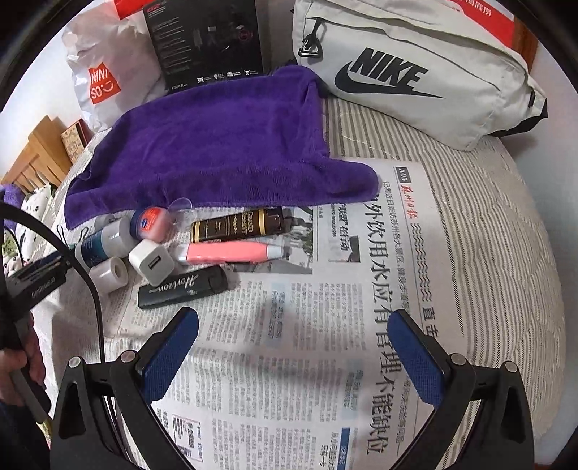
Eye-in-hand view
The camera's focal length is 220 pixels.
| more remote of the dark gold-lettered tube @ [240, 225] and the newspaper @ [325, 379] | dark gold-lettered tube |
| camera range to the grey Nike bag @ [414, 73] (m) | 0.17 |
| sensor-to-charger cube @ [152, 261] distance (m) | 0.14 |
